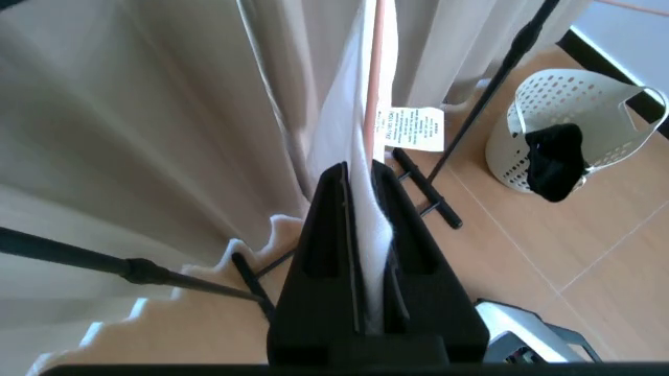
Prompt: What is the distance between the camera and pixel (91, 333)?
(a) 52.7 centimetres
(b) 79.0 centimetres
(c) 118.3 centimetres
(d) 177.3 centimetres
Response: (c)

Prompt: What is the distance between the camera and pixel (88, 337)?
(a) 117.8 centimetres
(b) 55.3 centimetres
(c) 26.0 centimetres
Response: (a)

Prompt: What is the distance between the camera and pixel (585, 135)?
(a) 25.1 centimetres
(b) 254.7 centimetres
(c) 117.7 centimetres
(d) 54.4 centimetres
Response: (c)

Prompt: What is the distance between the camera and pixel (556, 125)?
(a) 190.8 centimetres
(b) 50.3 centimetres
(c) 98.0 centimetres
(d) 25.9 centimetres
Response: (c)

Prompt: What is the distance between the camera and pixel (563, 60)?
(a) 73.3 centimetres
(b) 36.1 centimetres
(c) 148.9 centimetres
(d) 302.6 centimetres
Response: (c)

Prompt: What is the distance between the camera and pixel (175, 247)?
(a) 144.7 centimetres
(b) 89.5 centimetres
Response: (b)

